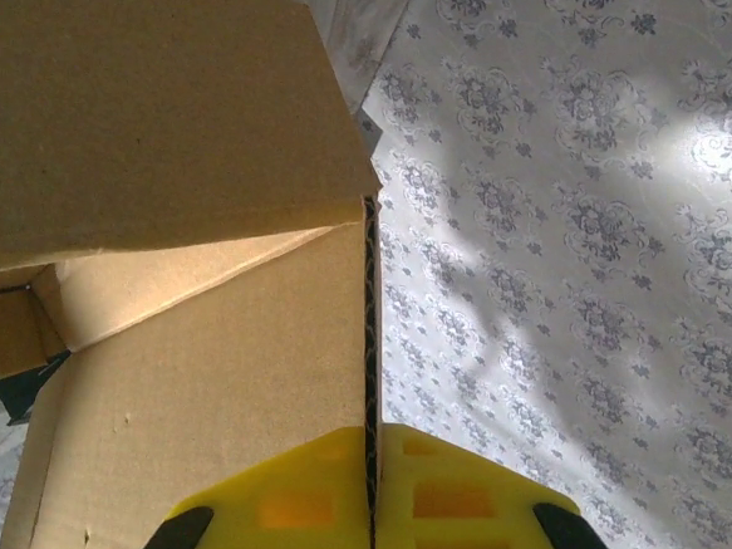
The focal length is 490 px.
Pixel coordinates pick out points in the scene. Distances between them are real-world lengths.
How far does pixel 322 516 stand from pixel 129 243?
0.05 metres

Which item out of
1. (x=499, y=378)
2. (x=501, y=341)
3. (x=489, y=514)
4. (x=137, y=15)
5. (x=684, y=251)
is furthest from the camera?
(x=499, y=378)

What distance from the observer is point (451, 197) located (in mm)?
459

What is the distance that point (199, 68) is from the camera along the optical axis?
89 mm

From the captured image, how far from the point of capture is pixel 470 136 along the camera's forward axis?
1.327 ft

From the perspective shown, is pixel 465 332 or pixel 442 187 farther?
pixel 465 332

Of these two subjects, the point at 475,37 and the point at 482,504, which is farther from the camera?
the point at 475,37

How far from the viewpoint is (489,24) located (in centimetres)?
34.0

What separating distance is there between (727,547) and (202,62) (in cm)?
56.1

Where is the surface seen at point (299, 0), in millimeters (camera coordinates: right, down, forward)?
(-40, -164, 291)

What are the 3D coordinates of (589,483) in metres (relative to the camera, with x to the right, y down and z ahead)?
(0.239, 0.223, 0.528)

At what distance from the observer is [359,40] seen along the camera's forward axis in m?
0.37

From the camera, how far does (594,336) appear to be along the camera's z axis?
418 millimetres

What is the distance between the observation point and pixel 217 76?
9.1cm

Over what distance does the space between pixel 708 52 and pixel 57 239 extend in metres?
0.32

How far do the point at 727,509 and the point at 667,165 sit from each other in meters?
0.30

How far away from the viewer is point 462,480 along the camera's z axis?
2.79 inches

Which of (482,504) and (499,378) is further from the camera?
(499,378)

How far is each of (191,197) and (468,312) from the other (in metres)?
0.47

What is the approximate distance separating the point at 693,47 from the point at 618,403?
30.0 cm

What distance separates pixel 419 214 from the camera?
0.50 m

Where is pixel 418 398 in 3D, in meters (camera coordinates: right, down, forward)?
(0.077, 0.182, 0.724)

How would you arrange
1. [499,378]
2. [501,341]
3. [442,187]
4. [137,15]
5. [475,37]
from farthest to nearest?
1. [499,378]
2. [501,341]
3. [442,187]
4. [475,37]
5. [137,15]
